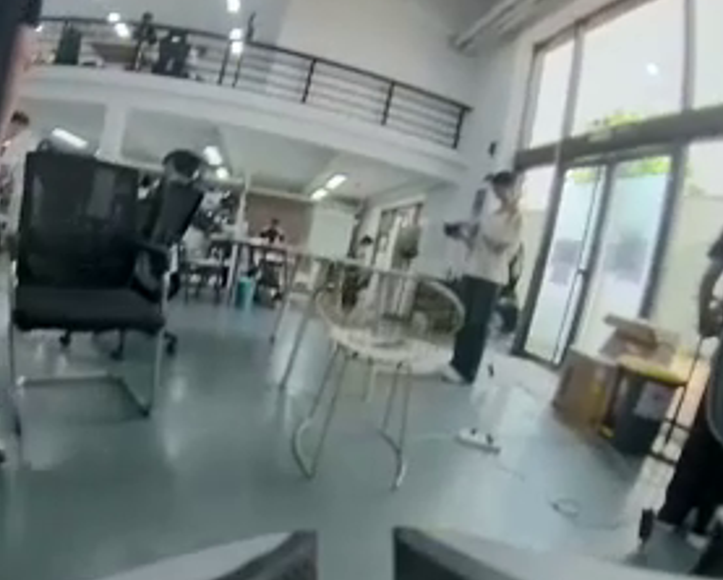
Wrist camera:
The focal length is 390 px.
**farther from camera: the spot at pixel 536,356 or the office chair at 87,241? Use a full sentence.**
Between the spot at pixel 536,356 and the office chair at 87,241, the one lying at greater depth is the spot at pixel 536,356.

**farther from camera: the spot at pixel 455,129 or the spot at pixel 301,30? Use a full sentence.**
Between the spot at pixel 455,129 and the spot at pixel 301,30, the one lying at greater depth is the spot at pixel 455,129.

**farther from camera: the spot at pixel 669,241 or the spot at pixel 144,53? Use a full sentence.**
Between the spot at pixel 669,241 and the spot at pixel 144,53, the one lying at greater depth is the spot at pixel 144,53.

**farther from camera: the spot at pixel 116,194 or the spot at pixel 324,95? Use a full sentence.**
Between the spot at pixel 116,194 and the spot at pixel 324,95, the one lying at greater depth is the spot at pixel 324,95.

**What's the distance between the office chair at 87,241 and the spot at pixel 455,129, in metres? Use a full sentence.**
The 3D distance between the office chair at 87,241 and the spot at pixel 455,129 comes to 5.83 m.

